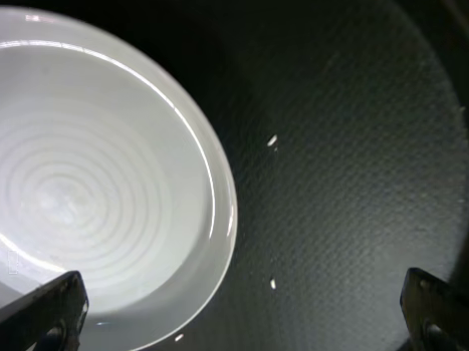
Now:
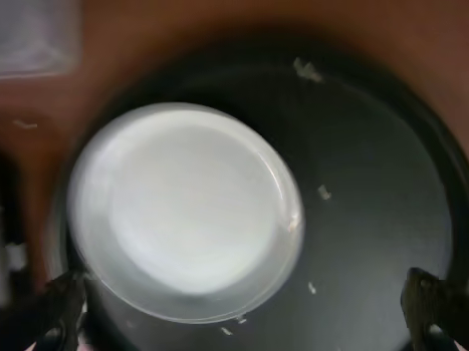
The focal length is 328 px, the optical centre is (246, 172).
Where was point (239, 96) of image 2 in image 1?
out of view
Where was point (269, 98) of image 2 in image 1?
out of view
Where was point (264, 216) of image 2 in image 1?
[182, 188]
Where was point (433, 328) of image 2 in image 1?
on the gripper
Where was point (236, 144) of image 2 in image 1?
[114, 75]
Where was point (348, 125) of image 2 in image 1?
[301, 19]
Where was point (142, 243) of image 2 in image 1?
[2, 252]
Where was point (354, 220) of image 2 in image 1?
[325, 178]
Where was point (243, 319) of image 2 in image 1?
[179, 335]
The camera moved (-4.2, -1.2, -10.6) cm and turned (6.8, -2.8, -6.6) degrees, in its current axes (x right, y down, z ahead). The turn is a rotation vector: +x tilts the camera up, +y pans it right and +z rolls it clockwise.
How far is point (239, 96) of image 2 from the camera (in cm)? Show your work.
Same point in image 1: out of view, so can't triangulate
Depth by eye ≈ 26.4 cm
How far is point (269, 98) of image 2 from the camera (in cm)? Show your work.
Same point in image 1: out of view, so can't triangulate
Depth by eye ≈ 26.3 cm
